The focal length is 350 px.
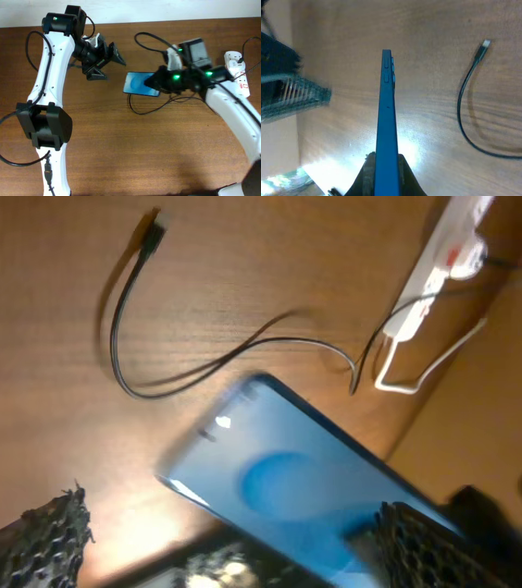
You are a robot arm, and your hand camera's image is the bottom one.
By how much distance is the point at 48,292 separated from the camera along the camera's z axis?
205 mm

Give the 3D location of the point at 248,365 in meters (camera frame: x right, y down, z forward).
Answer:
(-0.014, -0.028, 0.371)

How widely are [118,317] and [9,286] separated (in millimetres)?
66

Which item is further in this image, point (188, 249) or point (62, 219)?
point (188, 249)

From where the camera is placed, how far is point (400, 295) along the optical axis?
50.0cm

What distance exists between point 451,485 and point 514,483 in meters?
0.126

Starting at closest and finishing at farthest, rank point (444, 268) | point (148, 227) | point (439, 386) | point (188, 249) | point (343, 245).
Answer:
point (148, 227)
point (188, 249)
point (343, 245)
point (444, 268)
point (439, 386)

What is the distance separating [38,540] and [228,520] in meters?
0.099

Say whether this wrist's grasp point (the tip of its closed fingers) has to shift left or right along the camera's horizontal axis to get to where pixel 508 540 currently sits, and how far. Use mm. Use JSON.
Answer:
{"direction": "right", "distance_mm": 132}

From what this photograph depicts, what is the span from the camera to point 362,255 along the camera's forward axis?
1.283 ft

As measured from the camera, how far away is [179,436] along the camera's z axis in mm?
364

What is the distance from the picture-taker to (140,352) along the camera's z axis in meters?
0.273

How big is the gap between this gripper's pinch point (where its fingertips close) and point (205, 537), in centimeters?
48.8

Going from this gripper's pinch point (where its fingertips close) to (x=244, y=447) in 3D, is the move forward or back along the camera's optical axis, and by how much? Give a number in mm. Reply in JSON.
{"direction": "forward", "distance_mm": 52}

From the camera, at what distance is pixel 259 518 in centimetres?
16.6

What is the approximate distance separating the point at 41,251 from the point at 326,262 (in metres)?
0.259

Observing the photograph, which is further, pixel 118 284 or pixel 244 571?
pixel 244 571

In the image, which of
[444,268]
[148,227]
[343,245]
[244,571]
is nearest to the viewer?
[148,227]

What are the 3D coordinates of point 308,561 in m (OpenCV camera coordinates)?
(0.024, 0.087, 0.183)

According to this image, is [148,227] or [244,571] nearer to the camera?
[148,227]

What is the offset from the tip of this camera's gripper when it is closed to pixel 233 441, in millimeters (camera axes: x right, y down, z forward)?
(-5, -13, 51)

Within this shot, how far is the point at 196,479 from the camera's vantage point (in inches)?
6.11

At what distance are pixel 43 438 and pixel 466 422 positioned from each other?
0.867 meters

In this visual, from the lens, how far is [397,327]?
51.0cm

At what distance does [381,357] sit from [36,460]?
49.5cm

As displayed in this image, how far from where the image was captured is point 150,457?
35.2 centimetres

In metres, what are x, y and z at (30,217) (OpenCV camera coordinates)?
(-0.123, -0.093, 0.180)
